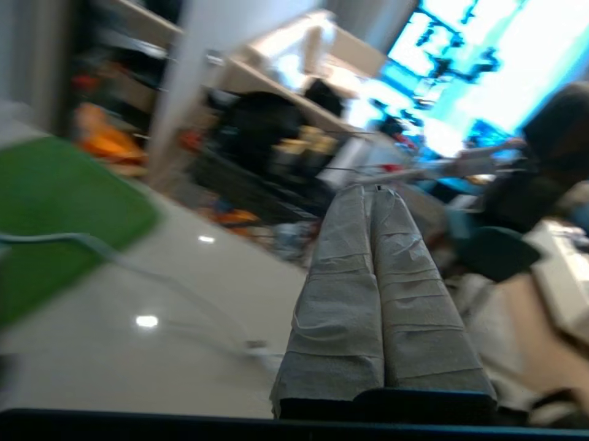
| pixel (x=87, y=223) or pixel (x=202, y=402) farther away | Pixel (x=87, y=223) |
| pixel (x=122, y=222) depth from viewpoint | 80.0 centimeters |
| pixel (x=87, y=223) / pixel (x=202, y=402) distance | 39.2 centimeters |
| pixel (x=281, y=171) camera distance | 135.8 centimeters |
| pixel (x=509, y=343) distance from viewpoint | 253.5 centimeters |
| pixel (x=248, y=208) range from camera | 142.3 centimeters |
